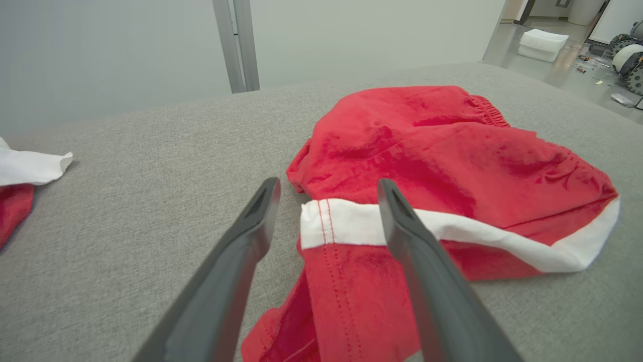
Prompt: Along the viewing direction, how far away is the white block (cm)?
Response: 201 cm.

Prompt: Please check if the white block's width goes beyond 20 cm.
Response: Yes.

